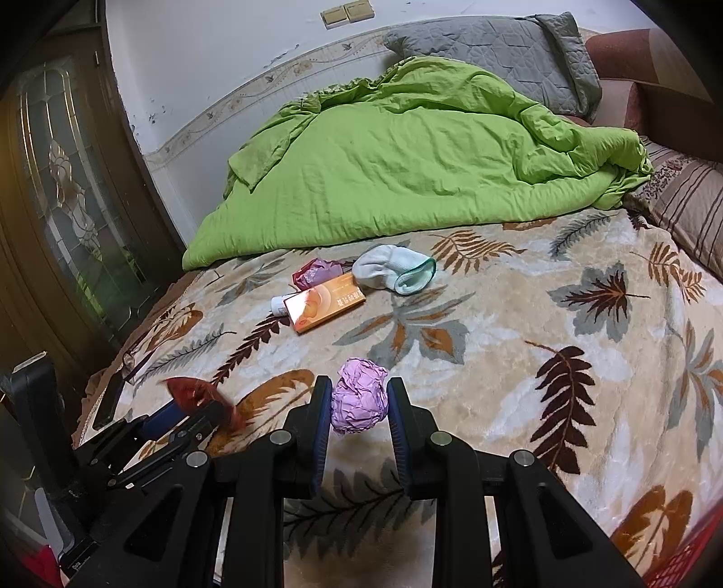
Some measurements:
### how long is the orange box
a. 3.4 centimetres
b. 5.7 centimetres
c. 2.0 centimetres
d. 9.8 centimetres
d. 9.8 centimetres

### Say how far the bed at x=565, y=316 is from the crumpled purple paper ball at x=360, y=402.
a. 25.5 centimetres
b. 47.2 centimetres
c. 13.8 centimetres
a. 25.5 centimetres

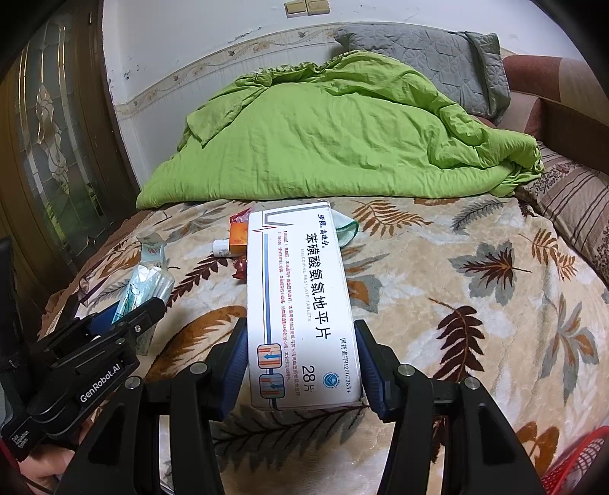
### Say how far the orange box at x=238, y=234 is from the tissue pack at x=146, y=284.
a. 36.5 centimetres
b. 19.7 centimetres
b. 19.7 centimetres

